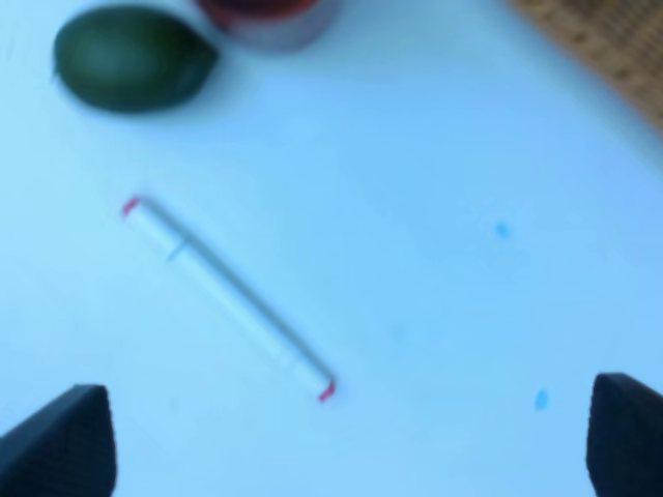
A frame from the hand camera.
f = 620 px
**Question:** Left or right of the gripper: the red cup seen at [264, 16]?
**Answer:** left

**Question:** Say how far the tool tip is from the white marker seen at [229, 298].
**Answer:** 23.3 cm

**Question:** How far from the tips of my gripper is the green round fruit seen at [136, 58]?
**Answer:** 23.0 cm

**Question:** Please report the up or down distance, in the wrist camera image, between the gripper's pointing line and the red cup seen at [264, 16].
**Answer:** 6.5 cm up

